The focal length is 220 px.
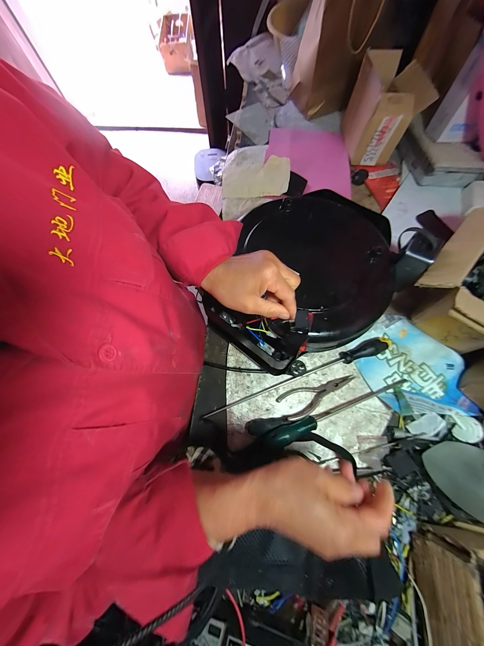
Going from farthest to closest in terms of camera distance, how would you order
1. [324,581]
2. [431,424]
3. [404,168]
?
[404,168] → [431,424] → [324,581]

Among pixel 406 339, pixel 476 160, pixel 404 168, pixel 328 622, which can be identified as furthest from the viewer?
pixel 404 168

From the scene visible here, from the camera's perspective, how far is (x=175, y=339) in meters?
0.293

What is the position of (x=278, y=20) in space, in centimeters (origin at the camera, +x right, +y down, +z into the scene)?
(13.7, -114.2, 82.8)

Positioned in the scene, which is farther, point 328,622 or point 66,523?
point 328,622

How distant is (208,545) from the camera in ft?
0.689

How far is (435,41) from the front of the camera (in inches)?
21.27

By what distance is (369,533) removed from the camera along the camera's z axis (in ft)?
0.664

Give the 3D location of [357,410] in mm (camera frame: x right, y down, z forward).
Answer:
(216, 163, 418)

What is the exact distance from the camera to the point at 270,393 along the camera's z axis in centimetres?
43.3

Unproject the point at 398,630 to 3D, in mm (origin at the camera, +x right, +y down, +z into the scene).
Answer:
(207, 405, 298)

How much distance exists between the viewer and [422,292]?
45.4 cm

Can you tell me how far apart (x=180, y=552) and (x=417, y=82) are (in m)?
0.970

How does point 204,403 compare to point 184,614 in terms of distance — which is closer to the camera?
point 184,614

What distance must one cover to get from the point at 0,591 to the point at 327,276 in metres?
0.447

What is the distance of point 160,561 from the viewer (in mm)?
201

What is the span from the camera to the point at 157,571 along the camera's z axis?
7.86 inches

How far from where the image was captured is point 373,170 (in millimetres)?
620

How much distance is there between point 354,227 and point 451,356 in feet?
1.008

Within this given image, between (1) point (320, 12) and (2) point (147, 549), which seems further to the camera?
(1) point (320, 12)

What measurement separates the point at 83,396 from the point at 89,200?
16.4 centimetres

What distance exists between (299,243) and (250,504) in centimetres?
38.3

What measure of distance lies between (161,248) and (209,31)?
178.4cm
